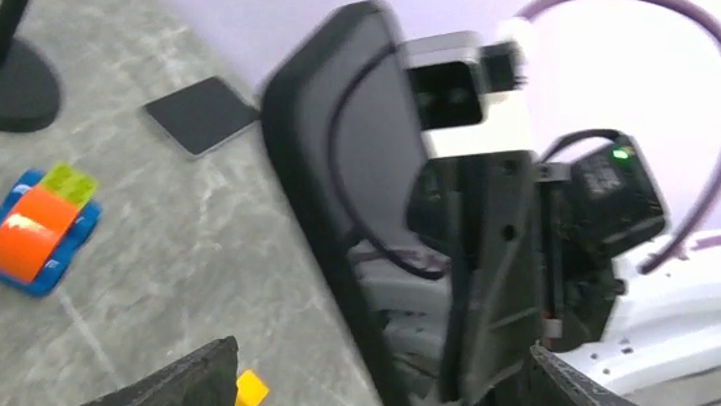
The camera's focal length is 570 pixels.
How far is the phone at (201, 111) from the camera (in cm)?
65.0
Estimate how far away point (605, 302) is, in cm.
39.3
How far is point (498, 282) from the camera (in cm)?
24.2
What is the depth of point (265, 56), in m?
0.726
